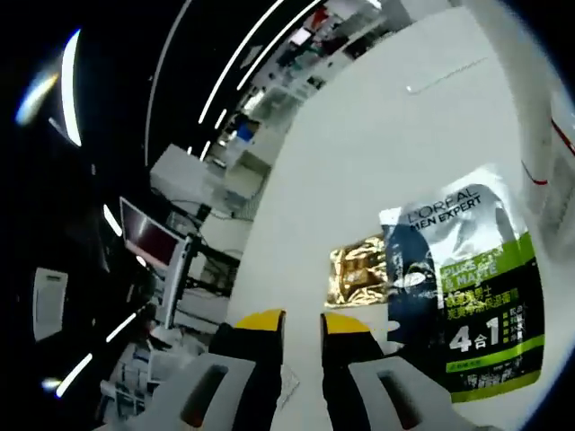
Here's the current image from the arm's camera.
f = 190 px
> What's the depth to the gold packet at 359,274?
~16.2 centimetres
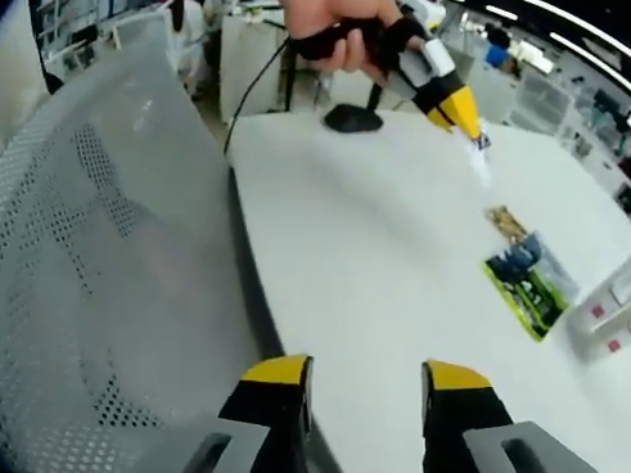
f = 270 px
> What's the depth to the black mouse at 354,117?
~40.8 centimetres
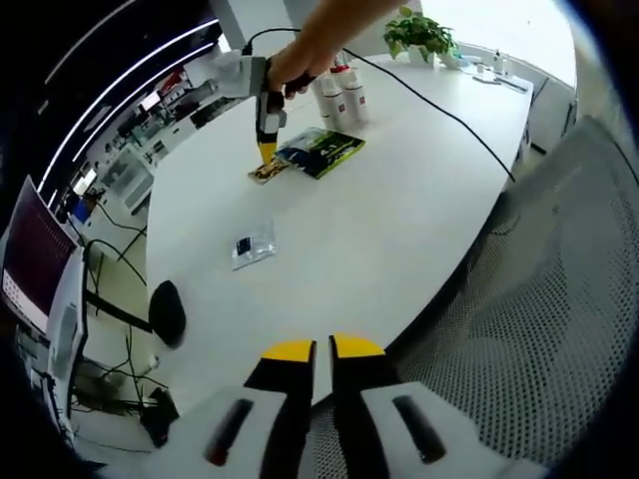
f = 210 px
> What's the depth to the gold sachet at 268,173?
~35.9 centimetres
